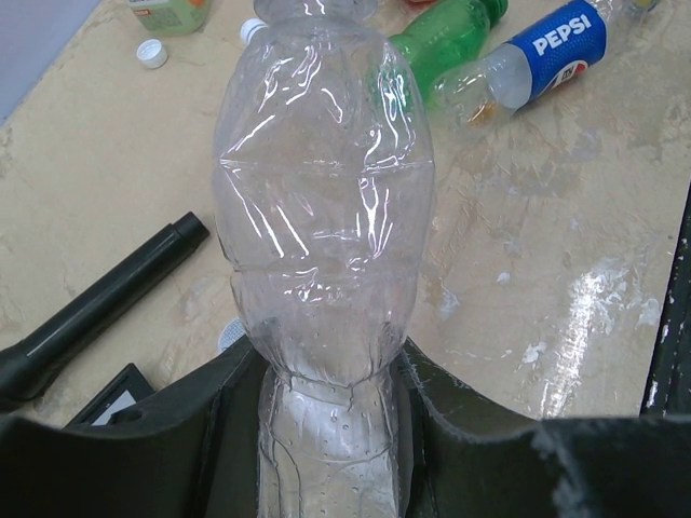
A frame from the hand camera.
Question: For a 2 cm opening, is the loose white cap narrow enough? Yes or no?
Answer: no

Question: Check which of the bottle and the loose white cap is farther from the camera.
Answer: the loose white cap

